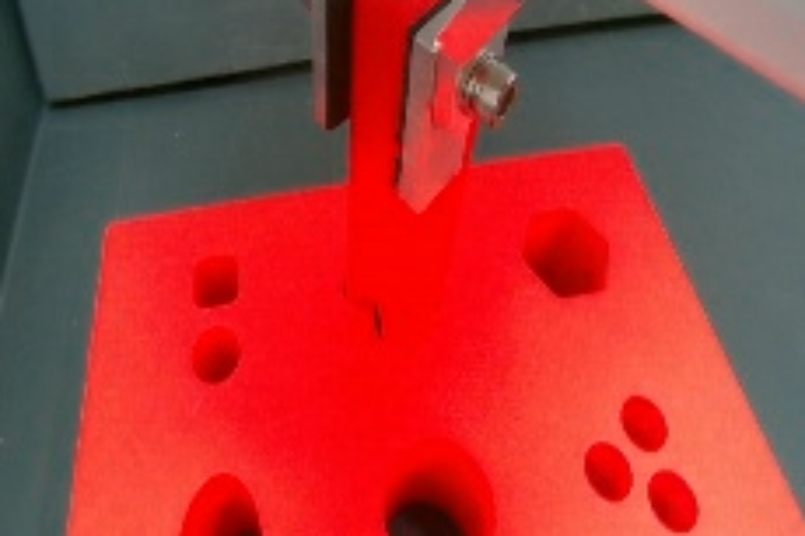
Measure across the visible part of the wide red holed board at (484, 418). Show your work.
Physical size ≈ 22.8 cm
Edges: (85, 418), (754, 418)
Apparent size = 754 − 85 = 669 px
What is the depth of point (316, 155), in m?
0.31
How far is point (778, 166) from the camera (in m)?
0.30
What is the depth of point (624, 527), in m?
0.17
